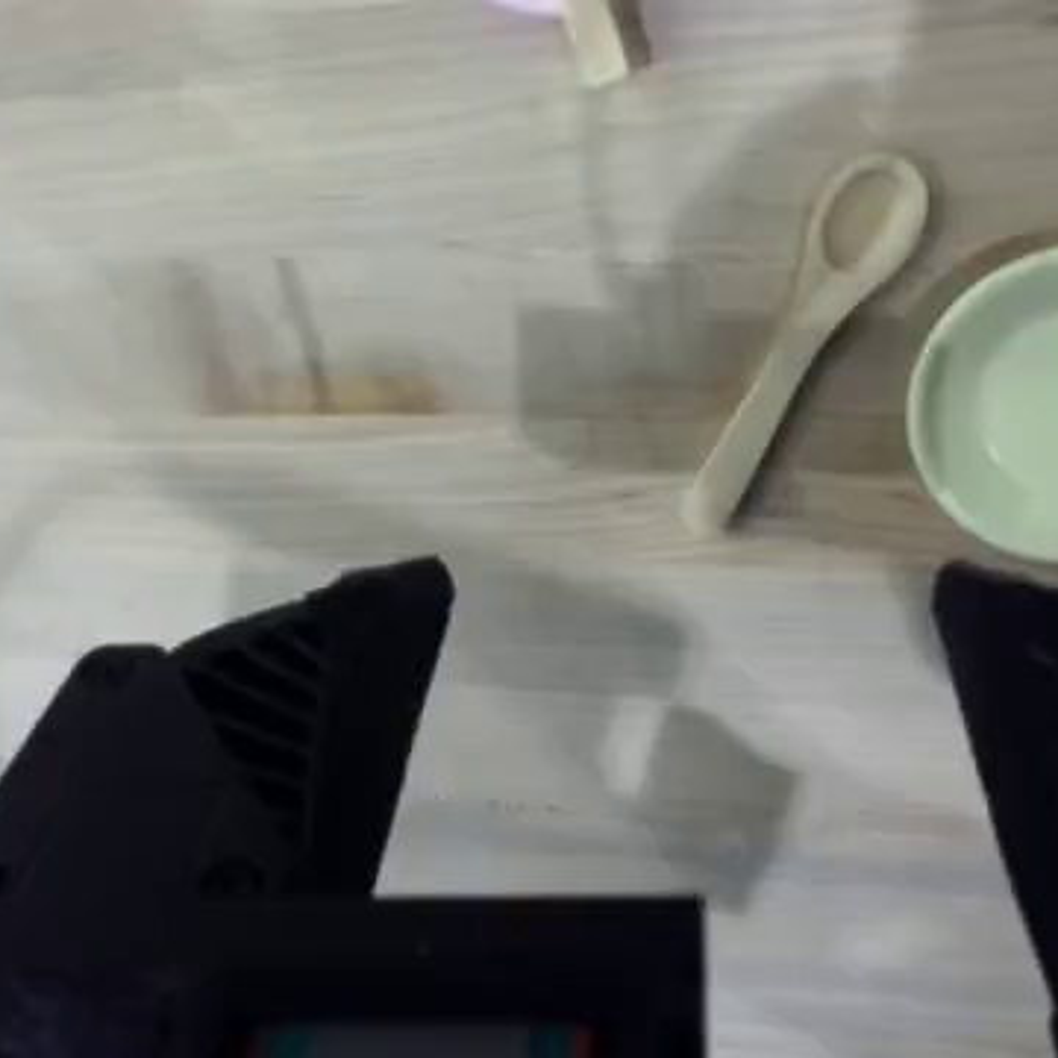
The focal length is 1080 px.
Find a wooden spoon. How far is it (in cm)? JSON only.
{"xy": [803, 333], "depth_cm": 27.5}
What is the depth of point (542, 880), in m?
0.38
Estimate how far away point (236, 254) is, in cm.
30.1
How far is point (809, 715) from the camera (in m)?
0.33
